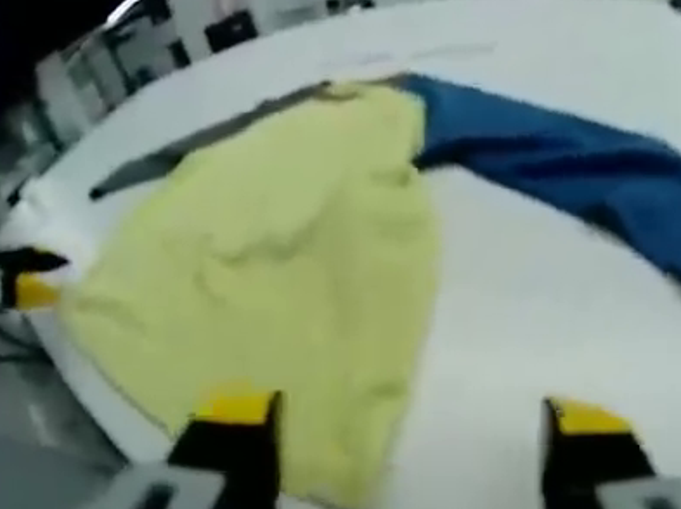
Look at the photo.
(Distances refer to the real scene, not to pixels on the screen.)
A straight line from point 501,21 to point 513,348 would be 54.9 cm long.
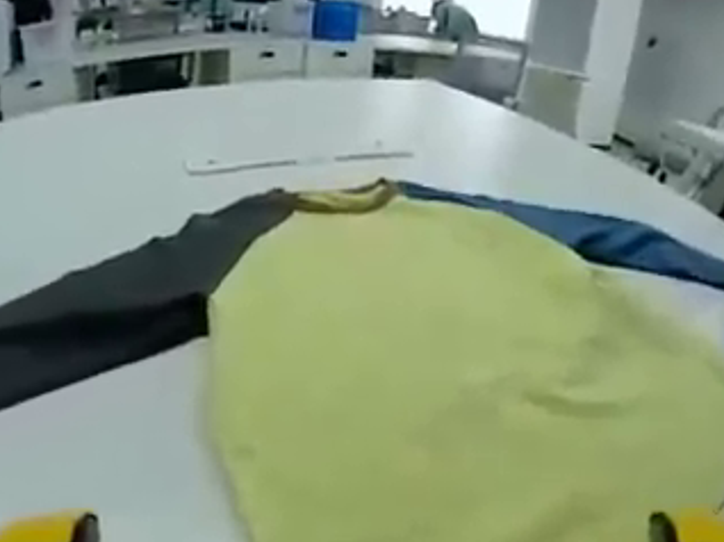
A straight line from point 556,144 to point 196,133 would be 62.1 cm long.
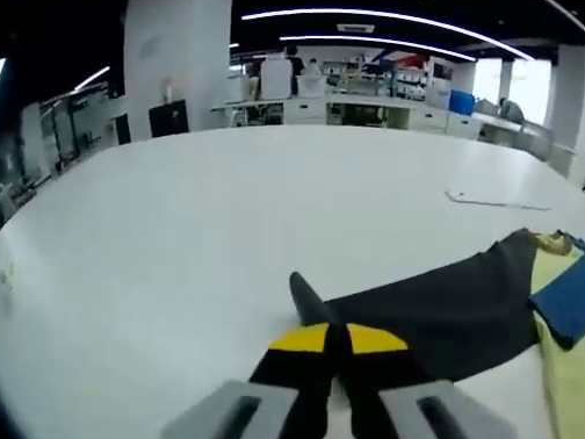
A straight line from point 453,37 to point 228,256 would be 694.3 cm long.
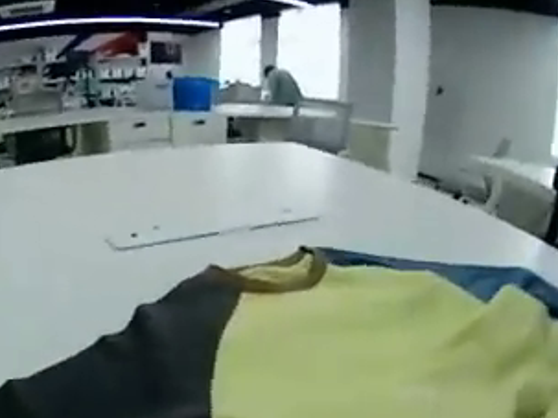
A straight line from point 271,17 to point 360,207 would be 617.3 cm long.
